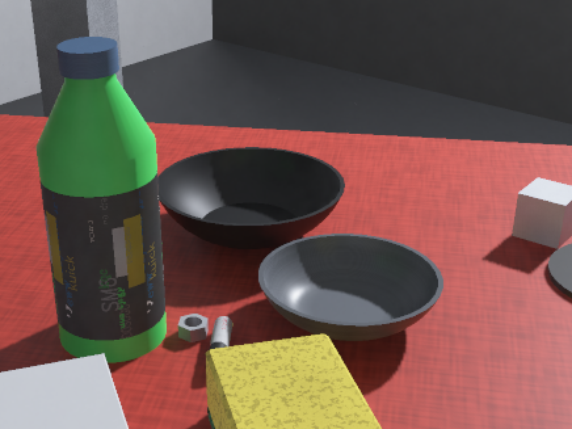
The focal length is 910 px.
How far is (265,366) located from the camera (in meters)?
0.426

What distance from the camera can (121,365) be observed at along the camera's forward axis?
492mm

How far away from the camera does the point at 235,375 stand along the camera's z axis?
0.419m

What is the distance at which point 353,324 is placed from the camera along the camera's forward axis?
484 mm

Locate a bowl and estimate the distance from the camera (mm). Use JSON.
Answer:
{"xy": [249, 196], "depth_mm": 674}

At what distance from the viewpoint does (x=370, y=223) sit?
651 mm

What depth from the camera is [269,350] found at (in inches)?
17.25

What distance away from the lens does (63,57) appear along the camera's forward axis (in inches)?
17.19

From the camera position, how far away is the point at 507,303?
55.8 cm
